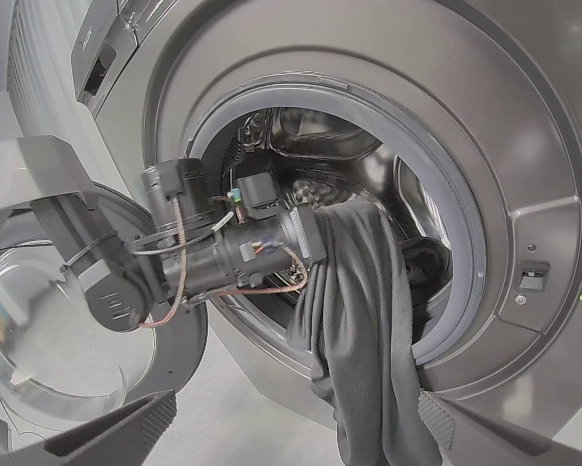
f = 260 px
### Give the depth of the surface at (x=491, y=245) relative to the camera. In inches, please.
5.5 inches

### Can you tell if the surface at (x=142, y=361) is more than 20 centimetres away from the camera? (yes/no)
yes

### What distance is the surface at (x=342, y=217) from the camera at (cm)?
25.0 centimetres

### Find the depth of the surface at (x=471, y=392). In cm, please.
20.0 centimetres

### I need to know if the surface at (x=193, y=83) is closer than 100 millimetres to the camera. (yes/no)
no

